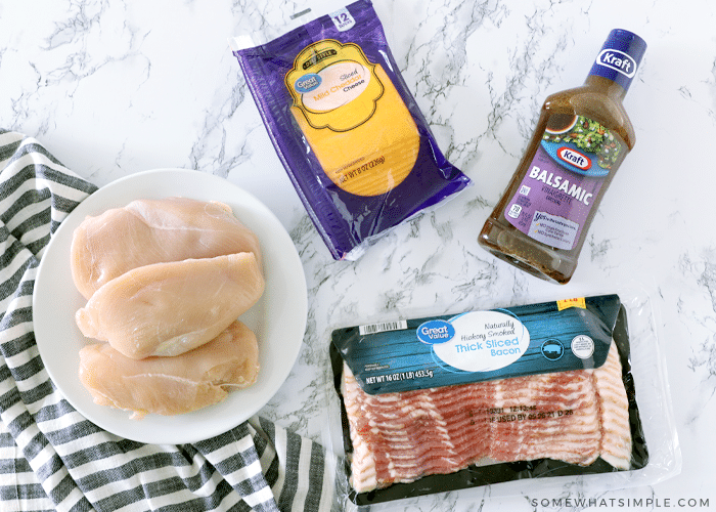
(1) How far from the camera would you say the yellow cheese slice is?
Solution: Approximately 0.610m
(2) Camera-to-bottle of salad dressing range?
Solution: Approximately 0.584m
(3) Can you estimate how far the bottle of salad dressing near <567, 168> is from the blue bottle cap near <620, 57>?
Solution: Approximately 0.090m
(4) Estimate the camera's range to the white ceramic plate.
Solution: Approximately 0.609m
